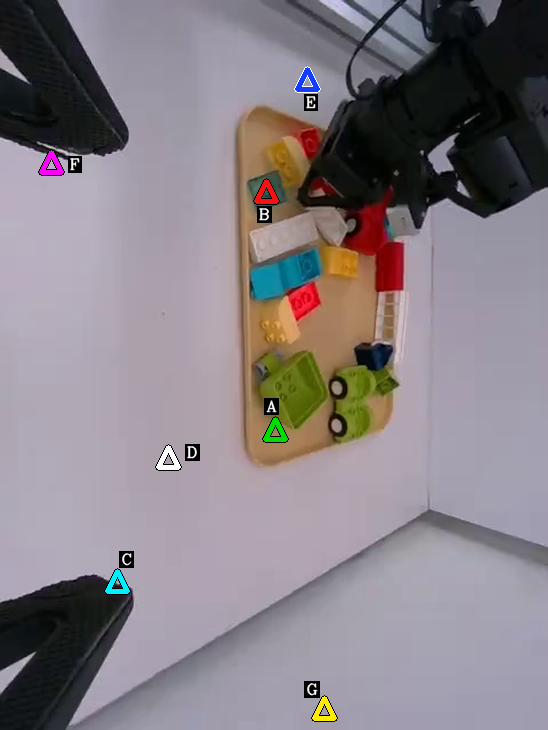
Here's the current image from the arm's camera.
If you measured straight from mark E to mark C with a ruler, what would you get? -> Approx. 56.1 cm
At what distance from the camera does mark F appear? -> Approx. 33.6 cm
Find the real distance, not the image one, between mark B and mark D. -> Approx. 28.7 cm
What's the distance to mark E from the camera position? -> Approx. 50.6 cm
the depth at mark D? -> Approx. 42.4 cm
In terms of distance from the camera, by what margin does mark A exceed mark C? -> Approx. 11.2 cm
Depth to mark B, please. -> Approx. 46.3 cm
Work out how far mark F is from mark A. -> Approx. 33.4 cm
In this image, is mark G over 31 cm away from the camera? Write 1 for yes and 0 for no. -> 1
